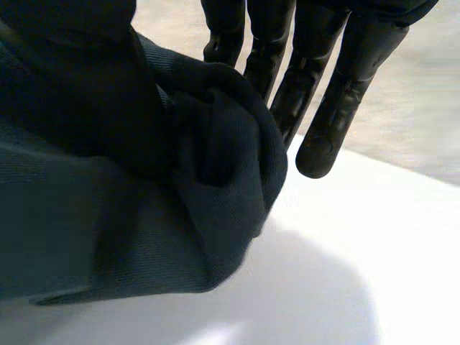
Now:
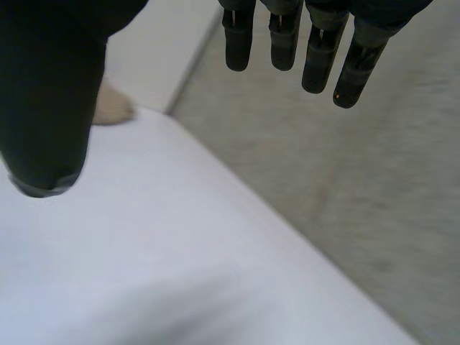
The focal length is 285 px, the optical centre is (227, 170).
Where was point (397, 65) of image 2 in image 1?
out of view
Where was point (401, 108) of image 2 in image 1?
out of view
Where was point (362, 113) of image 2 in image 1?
out of view
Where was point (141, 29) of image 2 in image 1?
out of view
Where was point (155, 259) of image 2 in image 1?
out of view
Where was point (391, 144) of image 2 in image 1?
out of view
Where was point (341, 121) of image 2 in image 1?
out of view
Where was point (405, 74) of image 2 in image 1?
out of view
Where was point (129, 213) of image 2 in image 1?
out of view
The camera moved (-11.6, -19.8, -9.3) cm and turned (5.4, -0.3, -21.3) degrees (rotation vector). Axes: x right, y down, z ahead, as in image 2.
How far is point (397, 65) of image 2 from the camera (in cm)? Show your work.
In image 1: out of view, so can't triangulate
Depth by eye ~ 58.5 cm
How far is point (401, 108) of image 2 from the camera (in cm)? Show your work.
In image 1: out of view, so can't triangulate
Depth by eye ~ 57.5 cm
